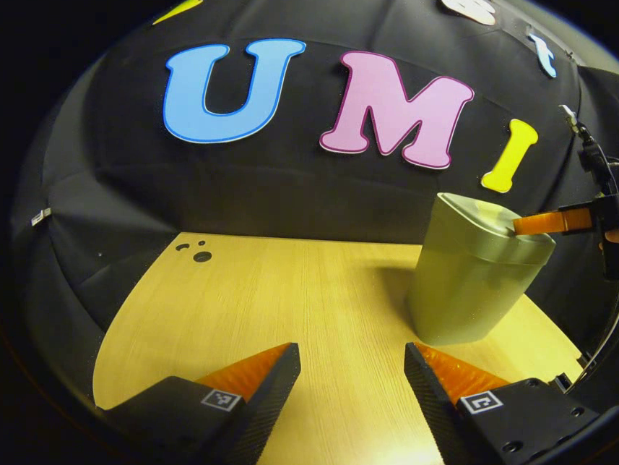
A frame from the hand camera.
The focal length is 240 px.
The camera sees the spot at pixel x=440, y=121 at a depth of 43 cm.
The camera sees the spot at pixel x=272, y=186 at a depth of 55 cm.
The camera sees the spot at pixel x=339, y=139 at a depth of 47 cm.
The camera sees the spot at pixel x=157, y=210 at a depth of 56 cm.
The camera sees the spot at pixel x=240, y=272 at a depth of 54 cm.
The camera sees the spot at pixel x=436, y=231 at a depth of 38 cm.
